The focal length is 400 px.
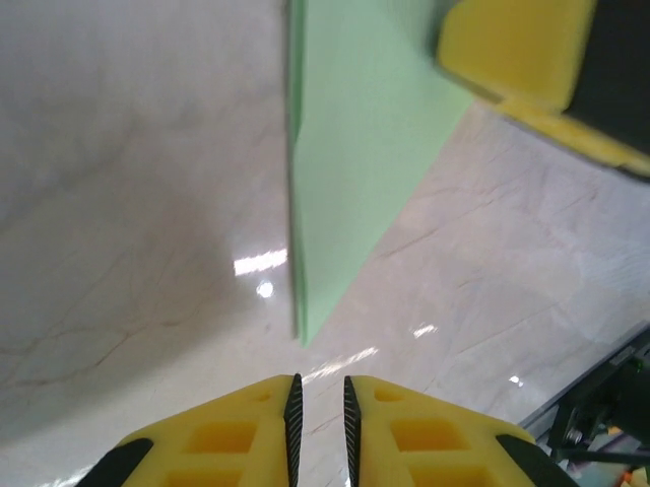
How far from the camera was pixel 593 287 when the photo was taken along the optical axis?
267mm

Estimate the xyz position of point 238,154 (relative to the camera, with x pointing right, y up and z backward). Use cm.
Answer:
(-1.9, 2.1, -9.3)

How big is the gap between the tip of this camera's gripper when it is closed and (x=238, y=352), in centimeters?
3.1

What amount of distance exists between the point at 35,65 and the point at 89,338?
5.5 cm

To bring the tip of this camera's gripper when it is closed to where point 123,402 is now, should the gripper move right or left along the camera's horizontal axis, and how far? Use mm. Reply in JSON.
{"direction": "left", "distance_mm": 49}

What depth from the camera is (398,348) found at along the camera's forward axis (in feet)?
0.515

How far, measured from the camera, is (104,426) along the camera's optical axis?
0.096 metres

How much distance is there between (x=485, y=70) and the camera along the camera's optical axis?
0.099m

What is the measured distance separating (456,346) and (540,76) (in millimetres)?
128

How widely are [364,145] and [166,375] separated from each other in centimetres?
8.1

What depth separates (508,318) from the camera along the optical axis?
8.08 inches

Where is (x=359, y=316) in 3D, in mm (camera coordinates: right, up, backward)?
(14, -24, -136)

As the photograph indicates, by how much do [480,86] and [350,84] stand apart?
3.6cm

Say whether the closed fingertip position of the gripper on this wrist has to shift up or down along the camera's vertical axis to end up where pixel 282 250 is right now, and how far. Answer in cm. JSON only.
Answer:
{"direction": "up", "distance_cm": 3.4}

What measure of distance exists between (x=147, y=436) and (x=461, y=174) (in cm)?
12.5

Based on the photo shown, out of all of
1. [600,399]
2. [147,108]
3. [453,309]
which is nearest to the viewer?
[147,108]

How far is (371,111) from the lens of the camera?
11.0 centimetres

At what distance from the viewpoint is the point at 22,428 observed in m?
0.085

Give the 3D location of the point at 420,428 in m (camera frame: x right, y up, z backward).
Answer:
(0.018, -0.033, -0.070)

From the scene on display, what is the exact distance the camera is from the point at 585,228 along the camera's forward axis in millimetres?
226

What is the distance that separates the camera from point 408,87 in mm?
115

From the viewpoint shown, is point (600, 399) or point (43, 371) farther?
point (600, 399)

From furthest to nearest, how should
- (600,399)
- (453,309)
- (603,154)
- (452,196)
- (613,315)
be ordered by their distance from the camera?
(600,399)
(613,315)
(453,309)
(452,196)
(603,154)

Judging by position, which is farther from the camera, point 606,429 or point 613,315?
point 606,429

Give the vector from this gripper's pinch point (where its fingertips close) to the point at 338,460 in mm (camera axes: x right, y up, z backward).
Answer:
(7, -51, -66)

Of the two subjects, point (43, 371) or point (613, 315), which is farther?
point (613, 315)
